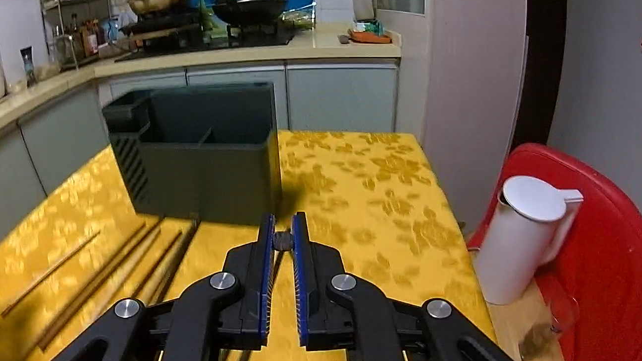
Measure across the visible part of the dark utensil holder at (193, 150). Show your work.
True size ≈ 15.7 cm
Edges: (187, 87), (196, 214)
Size in pixels = √((196 - 187)² + (214 - 87)²) = 127 px
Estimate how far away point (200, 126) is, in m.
0.36
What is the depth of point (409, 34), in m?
0.81
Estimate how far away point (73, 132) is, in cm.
97.5
